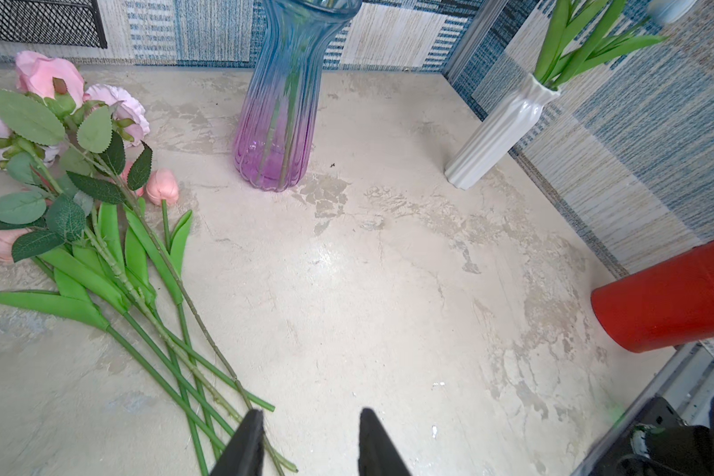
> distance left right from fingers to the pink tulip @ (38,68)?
left: 25.5 cm
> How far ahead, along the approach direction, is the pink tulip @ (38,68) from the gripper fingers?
25.8 cm
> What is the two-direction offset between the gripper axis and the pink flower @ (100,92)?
left: 24.1 cm, then up: 8.8 cm
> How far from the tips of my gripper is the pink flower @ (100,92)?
40.9 cm
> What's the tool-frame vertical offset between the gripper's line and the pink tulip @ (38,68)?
up: 10.7 cm
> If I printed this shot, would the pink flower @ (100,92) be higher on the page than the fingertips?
yes
